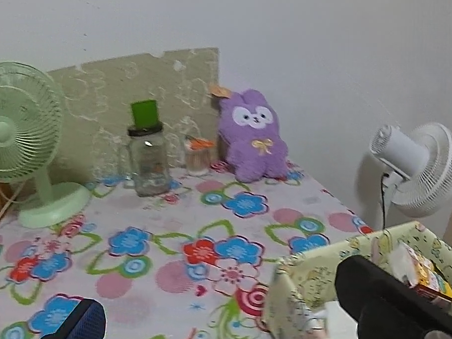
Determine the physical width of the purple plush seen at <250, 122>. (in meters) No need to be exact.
around 0.12 m
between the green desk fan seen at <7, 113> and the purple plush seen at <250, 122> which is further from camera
the purple plush
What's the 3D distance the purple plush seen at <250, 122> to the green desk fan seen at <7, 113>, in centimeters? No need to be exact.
around 47 cm
